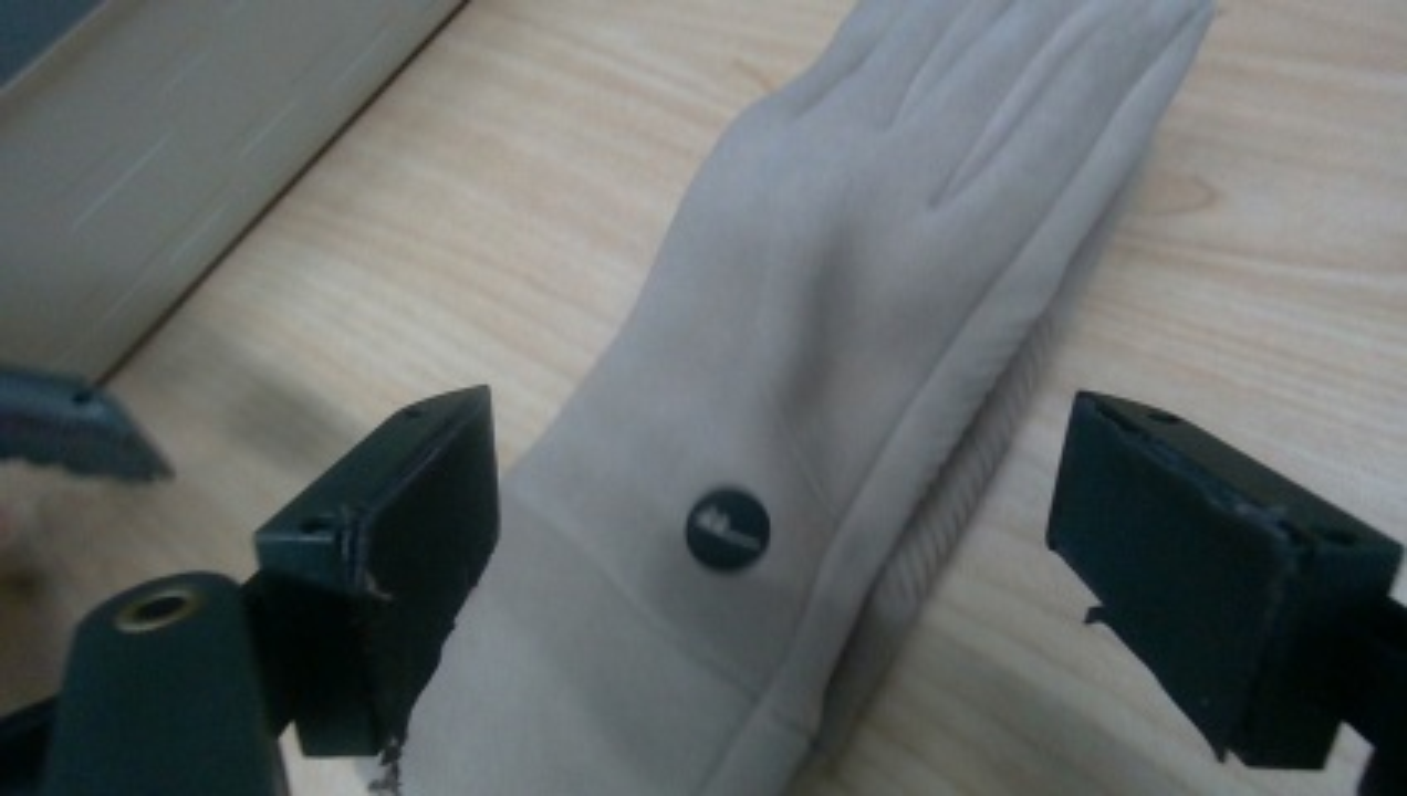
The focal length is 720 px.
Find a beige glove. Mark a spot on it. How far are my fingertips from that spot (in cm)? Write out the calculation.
Where the fingertips would meet: pixel (759, 439), depth ≈ 11.2 cm
Beige glove: pixel (907, 187), depth ≈ 15.7 cm
Ahead = object depth - fingertip depth = 15.7 - 11.2 = 4.5 cm
Right of the fingertips ≈ 3.6 cm
Down from the fingertips ≈ -5.2 cm
Total distance = √(ahead² + right² + down²) = √(4.5² + 3.6² + (-5.2)²) = 7.8 cm
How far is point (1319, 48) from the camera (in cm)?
18.5
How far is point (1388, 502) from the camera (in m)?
0.137
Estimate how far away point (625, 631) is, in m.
0.157
